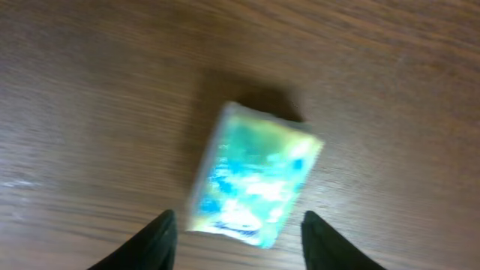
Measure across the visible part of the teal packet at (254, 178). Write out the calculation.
Actual size ≈ 6.1 cm
Edges: (202, 162), (298, 193)
Size in the image = √((298 - 202)² + (193 - 162)²) = 101 px
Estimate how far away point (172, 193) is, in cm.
15.9
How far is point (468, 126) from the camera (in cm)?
15.8
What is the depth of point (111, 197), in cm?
15.7
